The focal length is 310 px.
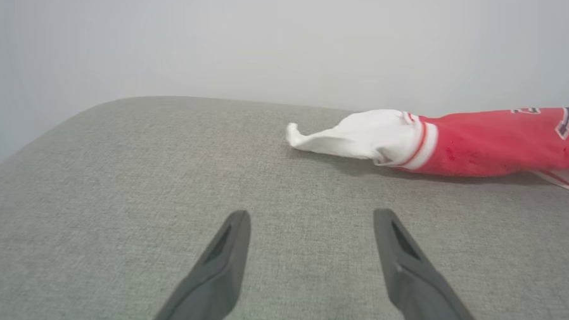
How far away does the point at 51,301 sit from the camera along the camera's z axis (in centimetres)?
17.2

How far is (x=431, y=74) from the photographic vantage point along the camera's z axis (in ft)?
1.577

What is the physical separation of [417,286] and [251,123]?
264 mm

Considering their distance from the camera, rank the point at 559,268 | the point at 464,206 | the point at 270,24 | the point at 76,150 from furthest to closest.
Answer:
the point at 270,24, the point at 76,150, the point at 464,206, the point at 559,268

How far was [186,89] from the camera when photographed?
535 millimetres

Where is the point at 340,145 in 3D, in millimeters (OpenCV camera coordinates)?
(43, -11, 232)

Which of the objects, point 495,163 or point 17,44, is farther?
point 17,44

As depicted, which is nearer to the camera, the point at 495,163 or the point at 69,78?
the point at 495,163

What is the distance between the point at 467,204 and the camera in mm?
203

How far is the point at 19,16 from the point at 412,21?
0.594 m

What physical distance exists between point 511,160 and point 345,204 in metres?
0.130

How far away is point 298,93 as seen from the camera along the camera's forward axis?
517mm

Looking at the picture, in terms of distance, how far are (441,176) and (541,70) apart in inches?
16.03

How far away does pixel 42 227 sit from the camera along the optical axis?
21.7 centimetres

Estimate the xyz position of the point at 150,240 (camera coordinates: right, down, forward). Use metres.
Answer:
(-0.083, 0.050, 0.200)

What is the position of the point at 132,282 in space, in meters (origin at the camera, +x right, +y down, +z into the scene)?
(-0.084, 0.068, 0.178)

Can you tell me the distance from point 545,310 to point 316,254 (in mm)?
125

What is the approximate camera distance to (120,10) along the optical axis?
47.9 centimetres

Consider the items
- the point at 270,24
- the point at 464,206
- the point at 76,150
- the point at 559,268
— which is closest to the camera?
the point at 559,268

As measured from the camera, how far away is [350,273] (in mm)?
168

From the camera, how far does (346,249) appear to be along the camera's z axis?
0.181 metres

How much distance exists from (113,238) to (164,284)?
55mm

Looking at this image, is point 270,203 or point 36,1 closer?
point 270,203
